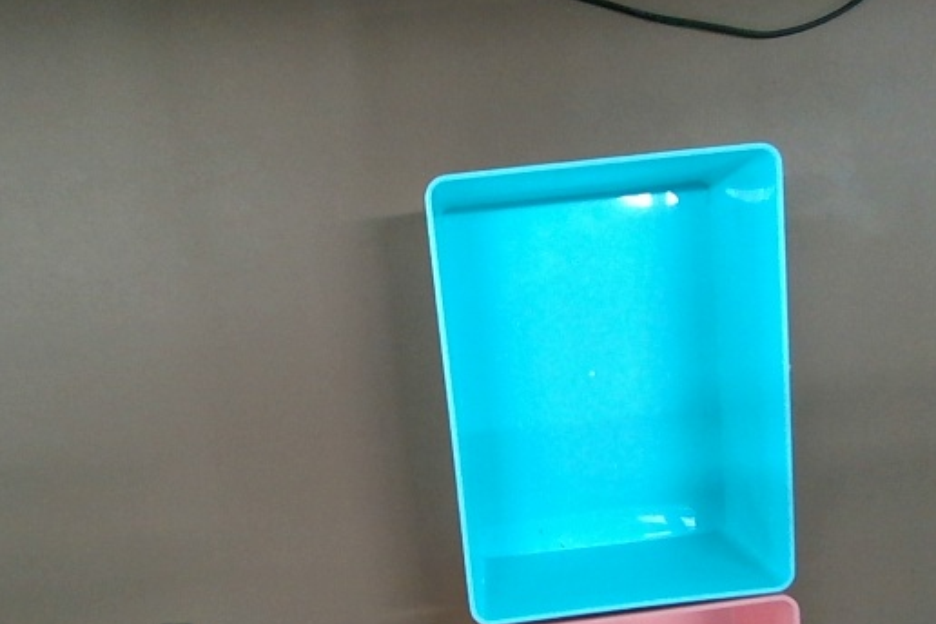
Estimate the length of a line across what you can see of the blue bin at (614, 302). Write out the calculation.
Physical span ≈ 25.7 cm
Opposite edges: (449, 402), (788, 366)
Span in pixels = √((788 − 449)² + (402 − 366)²) = 341 px
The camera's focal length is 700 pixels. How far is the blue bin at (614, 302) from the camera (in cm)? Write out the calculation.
Depth = focal length × physical span ÷ span in pixels = 700 × 25.7 ÷ 341 = 52.8 cm
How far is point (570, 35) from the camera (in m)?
0.546
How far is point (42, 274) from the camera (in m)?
0.560
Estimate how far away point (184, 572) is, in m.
0.598
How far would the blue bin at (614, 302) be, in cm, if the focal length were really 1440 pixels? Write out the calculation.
Depth = focal length × physical span ÷ span in pixels = 1440 × 25.7 ÷ 341 = 108.5 cm
